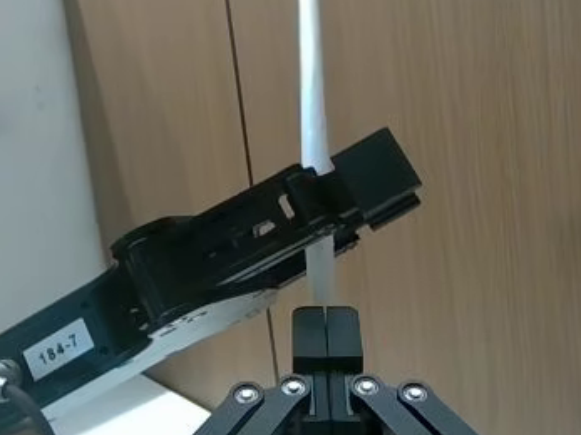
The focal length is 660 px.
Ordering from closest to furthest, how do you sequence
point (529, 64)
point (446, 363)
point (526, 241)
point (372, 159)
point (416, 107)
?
point (372, 159) < point (529, 64) < point (526, 241) < point (416, 107) < point (446, 363)

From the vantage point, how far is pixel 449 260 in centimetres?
45.4

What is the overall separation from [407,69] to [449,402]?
240 mm

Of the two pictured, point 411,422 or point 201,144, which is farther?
point 201,144

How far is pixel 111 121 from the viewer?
0.795 metres

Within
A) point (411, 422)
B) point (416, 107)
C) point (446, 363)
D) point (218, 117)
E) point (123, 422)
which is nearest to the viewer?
point (411, 422)

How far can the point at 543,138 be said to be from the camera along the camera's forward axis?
0.378 meters

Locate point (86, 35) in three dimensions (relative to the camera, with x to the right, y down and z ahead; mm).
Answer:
(-252, -225, 795)

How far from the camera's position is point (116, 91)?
765mm

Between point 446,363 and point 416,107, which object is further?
point 446,363

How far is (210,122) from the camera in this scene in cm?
63.5

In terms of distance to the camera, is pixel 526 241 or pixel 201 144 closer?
pixel 526 241

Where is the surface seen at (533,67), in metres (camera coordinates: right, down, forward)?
(0.139, -0.086, 0.371)

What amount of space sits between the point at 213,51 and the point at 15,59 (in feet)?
1.058

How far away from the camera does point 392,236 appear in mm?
488

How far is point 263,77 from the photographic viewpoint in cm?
55.8

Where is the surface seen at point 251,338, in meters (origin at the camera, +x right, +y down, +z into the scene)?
(-0.038, 0.120, 0.664)

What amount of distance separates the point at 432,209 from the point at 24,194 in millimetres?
556

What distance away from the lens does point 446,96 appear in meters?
0.422

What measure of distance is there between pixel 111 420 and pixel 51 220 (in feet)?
0.863

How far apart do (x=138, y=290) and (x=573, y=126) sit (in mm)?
281

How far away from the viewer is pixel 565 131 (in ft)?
1.205

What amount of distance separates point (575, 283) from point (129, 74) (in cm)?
52.9
